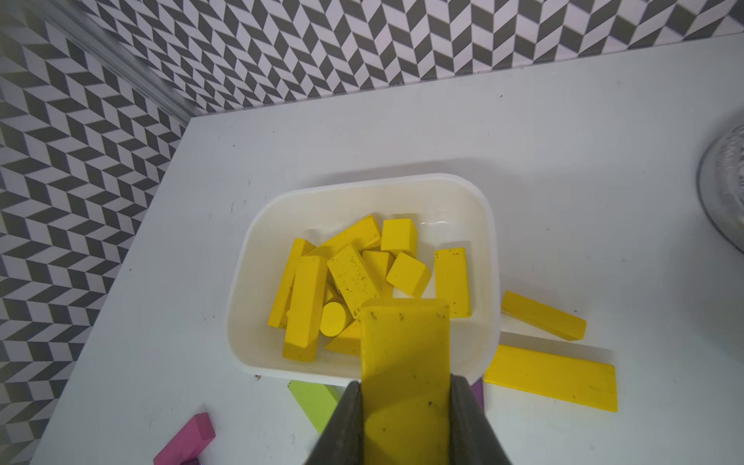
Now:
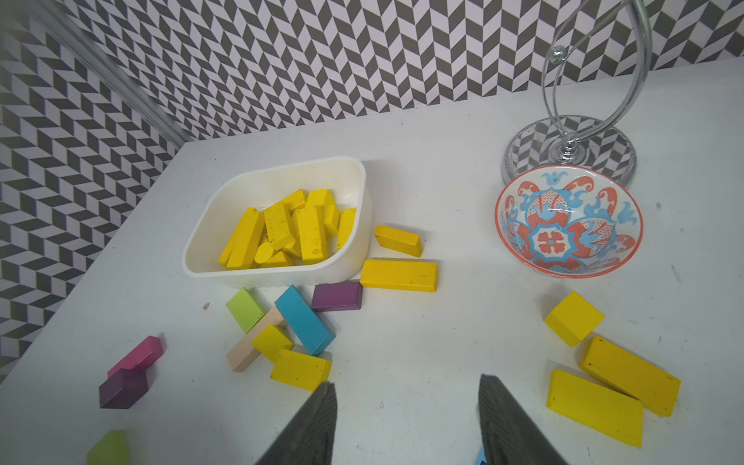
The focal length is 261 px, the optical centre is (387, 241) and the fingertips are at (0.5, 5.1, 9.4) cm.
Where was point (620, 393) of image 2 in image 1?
out of view
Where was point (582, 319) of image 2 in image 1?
out of view
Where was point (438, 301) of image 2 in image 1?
[621, 426]
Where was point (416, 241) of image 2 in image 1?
[581, 332]
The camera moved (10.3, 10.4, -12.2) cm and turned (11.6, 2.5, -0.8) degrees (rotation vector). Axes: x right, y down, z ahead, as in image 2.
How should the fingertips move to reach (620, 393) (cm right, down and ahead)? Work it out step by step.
Same point in image 1: out of view, so can't triangulate
Estimated depth ≈ 20.6 cm
Right of the camera ≈ 18.4 cm
Down from the camera ≈ 11.3 cm
From the fingertips = (right, down, depth) − fingertips = (18.4, 11.3, 20.6) − (0.5, 5.1, 9.4) = (17.9, 6.2, 11.2) cm
Between the fingers? no
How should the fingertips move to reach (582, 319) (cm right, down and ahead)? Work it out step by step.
Same point in image 1: out of view, so can't triangulate
Estimated depth ≈ 22.7 cm
Right of the camera ≈ 16.9 cm
Down from the camera ≈ 6.3 cm
From the fingertips = (right, down, depth) − fingertips = (16.9, 6.3, 22.7) − (0.5, 5.1, 9.4) = (16.4, 1.2, 13.3) cm
Between the fingers? no
